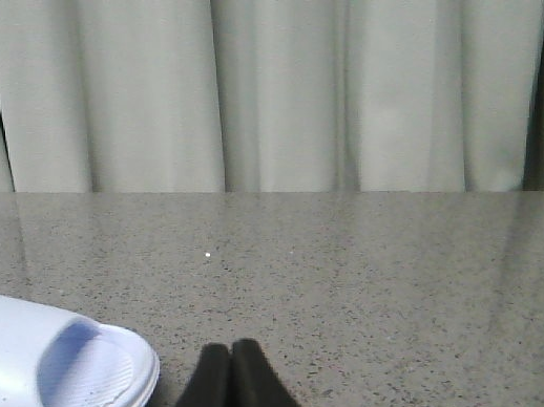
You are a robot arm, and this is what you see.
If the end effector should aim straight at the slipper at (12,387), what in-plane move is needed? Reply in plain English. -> The end effector points straight at the slipper at (12,387) after shifting 9.0 cm to the left and 6.1 cm down.
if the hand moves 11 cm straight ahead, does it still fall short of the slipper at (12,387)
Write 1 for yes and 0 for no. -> 0
